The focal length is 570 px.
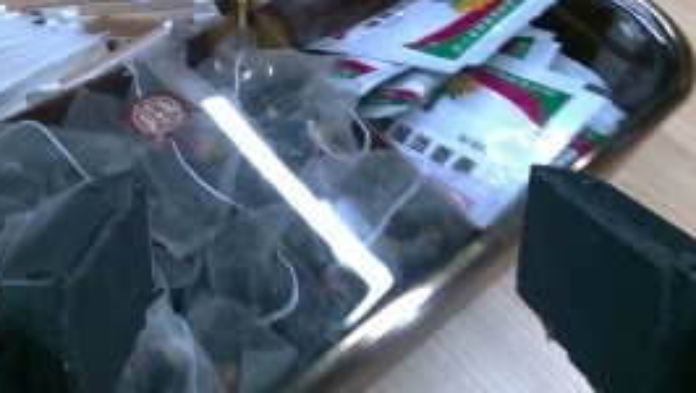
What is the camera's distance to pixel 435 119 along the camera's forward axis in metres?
0.21

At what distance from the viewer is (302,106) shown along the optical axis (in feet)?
0.60

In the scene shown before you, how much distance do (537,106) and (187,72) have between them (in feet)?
0.41

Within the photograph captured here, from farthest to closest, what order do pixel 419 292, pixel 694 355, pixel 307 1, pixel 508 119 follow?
1. pixel 307 1
2. pixel 508 119
3. pixel 419 292
4. pixel 694 355

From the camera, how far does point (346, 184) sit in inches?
6.77

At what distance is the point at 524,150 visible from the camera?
0.20 meters

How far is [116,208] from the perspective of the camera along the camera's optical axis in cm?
8.0

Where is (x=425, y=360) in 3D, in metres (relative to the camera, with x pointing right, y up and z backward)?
(0.026, -0.056, -0.205)

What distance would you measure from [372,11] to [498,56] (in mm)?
67

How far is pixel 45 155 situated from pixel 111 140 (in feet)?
0.07

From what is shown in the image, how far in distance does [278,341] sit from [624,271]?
0.296 ft

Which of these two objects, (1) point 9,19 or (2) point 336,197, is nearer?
(2) point 336,197

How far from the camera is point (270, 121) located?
0.18 meters

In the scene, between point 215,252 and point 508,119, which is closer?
point 215,252

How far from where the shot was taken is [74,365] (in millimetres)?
64

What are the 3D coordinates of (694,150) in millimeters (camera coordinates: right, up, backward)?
(158, 22, -277)

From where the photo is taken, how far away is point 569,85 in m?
0.21

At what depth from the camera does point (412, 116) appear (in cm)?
21.4

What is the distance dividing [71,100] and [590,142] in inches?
6.90

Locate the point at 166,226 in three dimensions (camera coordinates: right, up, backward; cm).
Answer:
(-5.1, -0.8, -15.6)

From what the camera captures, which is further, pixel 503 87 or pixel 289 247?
pixel 503 87

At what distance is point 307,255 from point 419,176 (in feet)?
0.14

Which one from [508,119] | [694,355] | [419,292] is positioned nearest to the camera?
[694,355]
